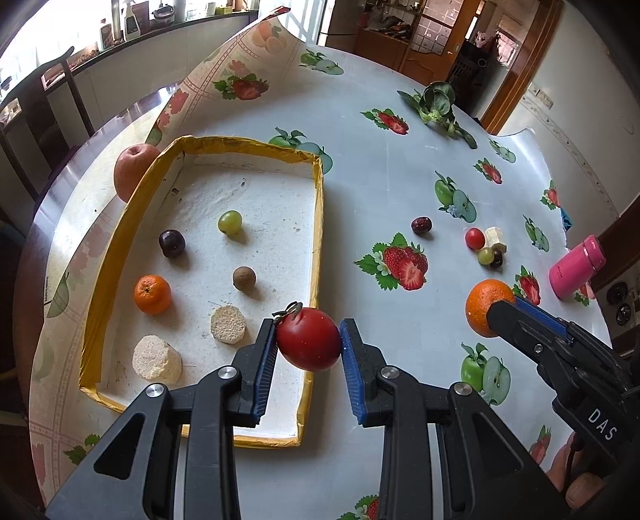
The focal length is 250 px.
The range from the camera to the dark purple grape seen at (172, 243) is 210 millimeters.
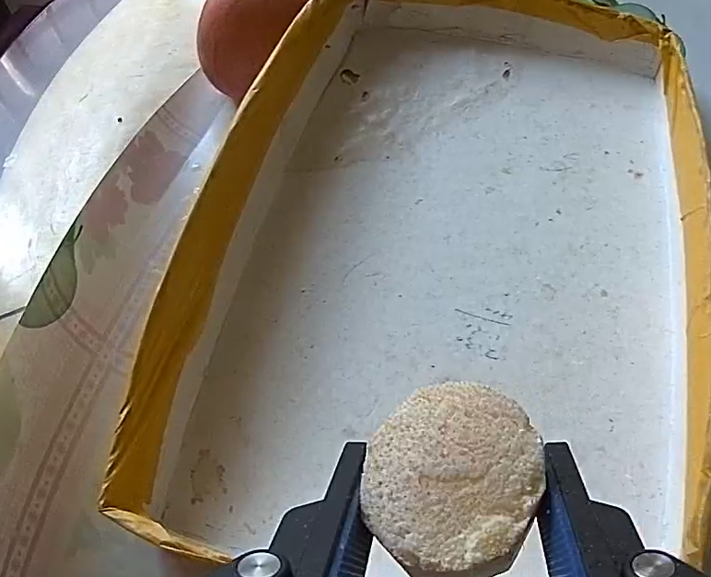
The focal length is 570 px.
The range from the camera to the yellow-rimmed white tray seen at (695, 225) is 199 millimeters.
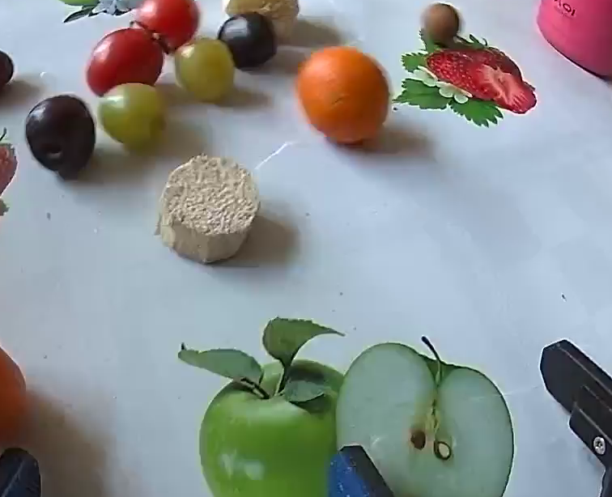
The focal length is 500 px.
The range from the camera to the table seen at (370, 296) is 155 millimeters.
